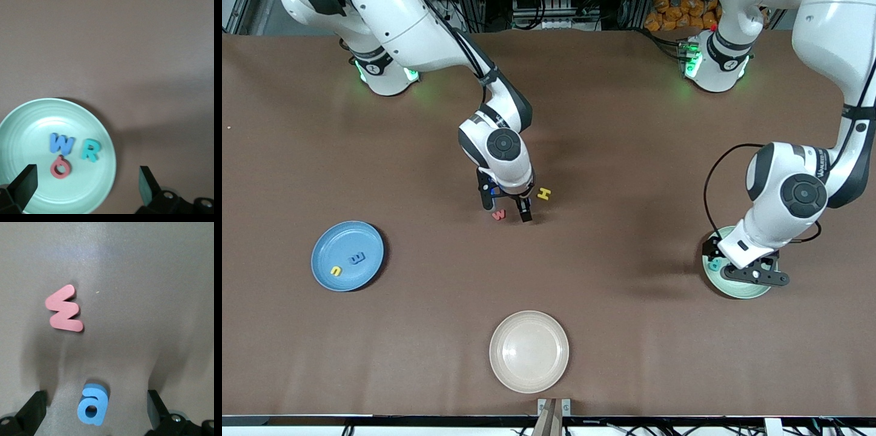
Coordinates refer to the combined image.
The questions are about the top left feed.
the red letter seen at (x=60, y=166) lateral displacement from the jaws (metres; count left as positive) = 0.055
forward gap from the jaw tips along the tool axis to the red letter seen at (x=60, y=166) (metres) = 0.121
